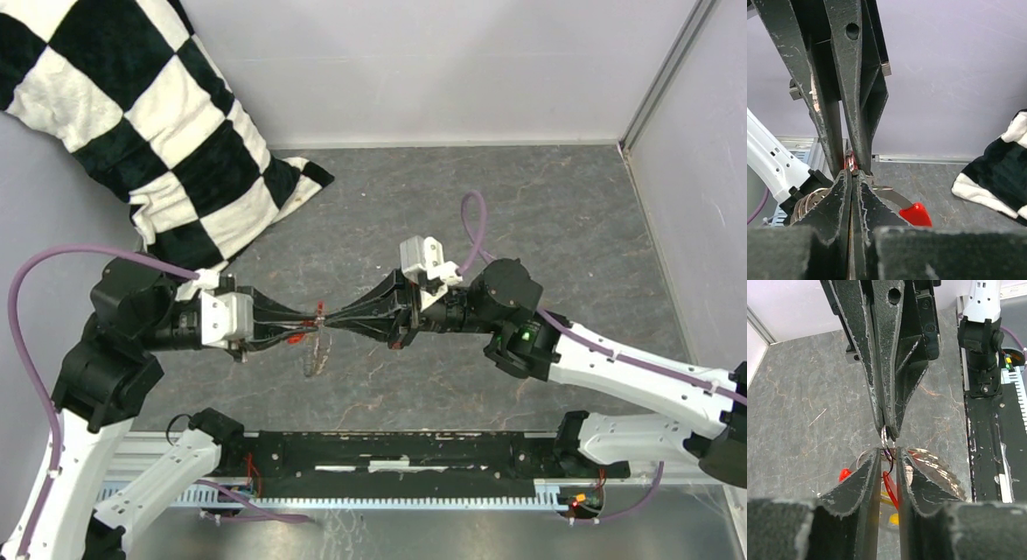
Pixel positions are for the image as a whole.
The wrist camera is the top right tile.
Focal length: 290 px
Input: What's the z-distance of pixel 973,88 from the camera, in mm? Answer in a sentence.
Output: From where the picture was taken, pixel 973,88 is about 712 millimetres away.
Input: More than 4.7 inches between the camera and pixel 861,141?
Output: yes
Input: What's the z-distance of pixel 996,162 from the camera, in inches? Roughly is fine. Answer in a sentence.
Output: Pixel 996,162 is at a depth of 26 inches.
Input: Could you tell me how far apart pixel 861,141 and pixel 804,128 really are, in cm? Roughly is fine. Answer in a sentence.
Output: The direct distance between pixel 861,141 and pixel 804,128 works out to 65 centimetres.
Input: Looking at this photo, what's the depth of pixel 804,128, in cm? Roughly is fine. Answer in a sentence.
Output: The camera sees pixel 804,128 at a depth of 77 centimetres.
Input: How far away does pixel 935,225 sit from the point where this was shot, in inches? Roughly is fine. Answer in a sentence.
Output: Looking through the camera, pixel 935,225 is about 23 inches away.
